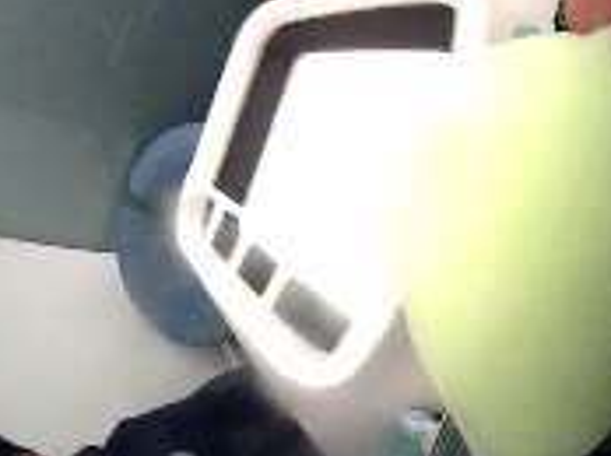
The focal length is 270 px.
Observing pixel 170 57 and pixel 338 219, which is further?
pixel 170 57

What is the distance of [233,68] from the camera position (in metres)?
0.348

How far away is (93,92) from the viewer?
84.2 cm

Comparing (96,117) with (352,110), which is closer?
(352,110)

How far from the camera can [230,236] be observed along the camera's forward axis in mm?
392

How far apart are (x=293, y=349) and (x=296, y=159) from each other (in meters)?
0.242

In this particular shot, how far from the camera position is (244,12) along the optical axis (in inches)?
40.68

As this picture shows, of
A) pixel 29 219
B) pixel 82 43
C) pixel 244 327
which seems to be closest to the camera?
pixel 244 327

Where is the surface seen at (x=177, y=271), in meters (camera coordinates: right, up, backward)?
(-0.563, -0.220, -1.158)

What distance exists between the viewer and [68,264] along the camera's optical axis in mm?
1124

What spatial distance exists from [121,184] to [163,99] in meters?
0.517

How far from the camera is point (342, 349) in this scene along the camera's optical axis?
0.222 metres

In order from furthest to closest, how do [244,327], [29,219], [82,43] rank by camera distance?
[29,219] → [82,43] → [244,327]

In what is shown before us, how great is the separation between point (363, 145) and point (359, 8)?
0.152 metres

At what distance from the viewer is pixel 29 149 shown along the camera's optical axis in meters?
0.787

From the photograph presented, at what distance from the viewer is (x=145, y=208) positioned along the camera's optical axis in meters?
1.112

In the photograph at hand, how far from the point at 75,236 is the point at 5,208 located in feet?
1.418

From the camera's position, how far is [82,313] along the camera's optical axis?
100.1 centimetres

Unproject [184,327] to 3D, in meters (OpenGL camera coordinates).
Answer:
(-0.500, -0.463, -1.112)

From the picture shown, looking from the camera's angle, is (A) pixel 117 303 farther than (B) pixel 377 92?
Yes

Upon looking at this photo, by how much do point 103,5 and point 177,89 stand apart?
53.2cm

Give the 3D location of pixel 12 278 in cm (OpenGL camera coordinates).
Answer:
(-132.9, -35.3, -82.6)

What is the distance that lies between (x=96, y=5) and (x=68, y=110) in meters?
0.494
